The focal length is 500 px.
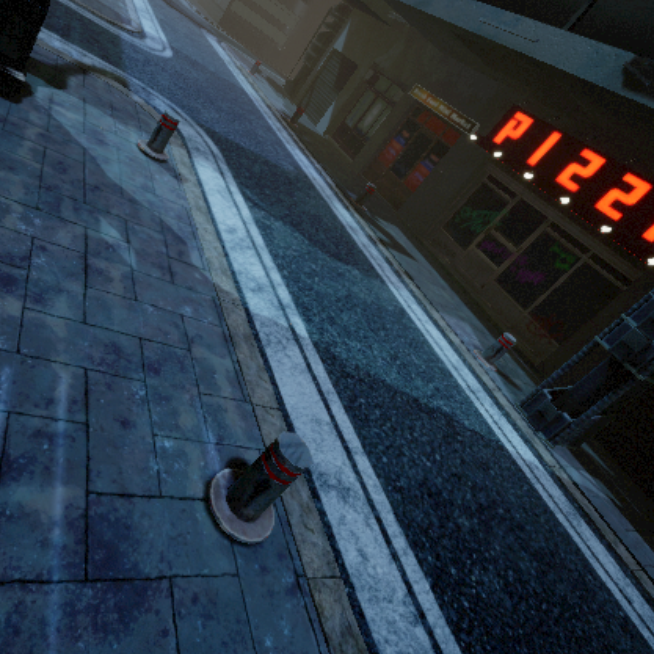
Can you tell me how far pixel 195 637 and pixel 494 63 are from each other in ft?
39.5

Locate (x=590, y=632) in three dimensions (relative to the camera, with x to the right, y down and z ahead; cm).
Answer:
(211, 246, 480)

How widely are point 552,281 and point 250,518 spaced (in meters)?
9.23

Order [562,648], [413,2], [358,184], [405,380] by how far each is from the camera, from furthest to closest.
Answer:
[358,184]
[413,2]
[405,380]
[562,648]

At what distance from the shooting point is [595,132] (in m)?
10.2

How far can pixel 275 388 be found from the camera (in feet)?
14.3

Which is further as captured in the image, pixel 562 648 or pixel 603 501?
pixel 603 501

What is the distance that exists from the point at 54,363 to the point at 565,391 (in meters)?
7.08

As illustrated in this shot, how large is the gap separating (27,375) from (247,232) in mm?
3984

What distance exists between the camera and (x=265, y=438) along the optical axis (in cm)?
374

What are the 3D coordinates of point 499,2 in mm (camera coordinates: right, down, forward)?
(3179, -6059, 9114)

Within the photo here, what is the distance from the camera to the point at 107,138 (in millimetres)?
5730

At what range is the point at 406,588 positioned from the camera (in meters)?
3.67

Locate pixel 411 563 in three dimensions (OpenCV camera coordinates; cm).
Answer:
(56, 163, 388)

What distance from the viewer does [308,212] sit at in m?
8.86

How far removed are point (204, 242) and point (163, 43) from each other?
10.3 metres

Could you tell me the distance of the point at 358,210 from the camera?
37.0 ft

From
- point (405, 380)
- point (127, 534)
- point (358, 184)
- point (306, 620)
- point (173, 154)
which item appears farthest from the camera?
point (358, 184)

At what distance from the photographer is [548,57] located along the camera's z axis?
25.3 feet

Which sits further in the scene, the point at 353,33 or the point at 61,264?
the point at 353,33

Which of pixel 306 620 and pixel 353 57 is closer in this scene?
pixel 306 620

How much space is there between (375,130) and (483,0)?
5.77 meters

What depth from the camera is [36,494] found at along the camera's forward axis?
2365mm
